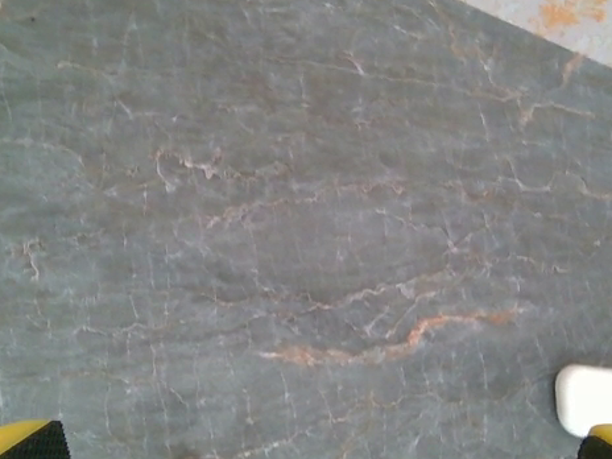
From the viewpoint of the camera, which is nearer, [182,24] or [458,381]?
[458,381]

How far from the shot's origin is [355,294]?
31.9 centimetres

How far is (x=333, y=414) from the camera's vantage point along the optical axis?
11.47 inches

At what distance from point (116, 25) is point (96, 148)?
3.48 inches

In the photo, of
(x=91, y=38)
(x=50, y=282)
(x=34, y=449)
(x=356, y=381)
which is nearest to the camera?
(x=34, y=449)

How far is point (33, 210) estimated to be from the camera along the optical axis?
11.37 inches

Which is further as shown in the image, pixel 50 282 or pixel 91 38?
pixel 91 38

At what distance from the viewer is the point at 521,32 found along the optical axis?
0.432 meters

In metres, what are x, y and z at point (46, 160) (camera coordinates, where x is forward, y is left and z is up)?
(0.300, 0.148, 0.039)

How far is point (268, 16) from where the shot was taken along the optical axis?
37.2 cm

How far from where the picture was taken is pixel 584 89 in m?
0.430

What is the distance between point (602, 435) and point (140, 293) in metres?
0.248

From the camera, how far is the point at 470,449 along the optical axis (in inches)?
11.99

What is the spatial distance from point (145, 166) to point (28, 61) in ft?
0.313

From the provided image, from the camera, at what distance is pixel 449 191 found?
1.186ft

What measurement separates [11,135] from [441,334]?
0.282m

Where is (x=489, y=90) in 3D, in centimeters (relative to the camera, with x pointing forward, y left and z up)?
(40.2, -14.2, 10.7)
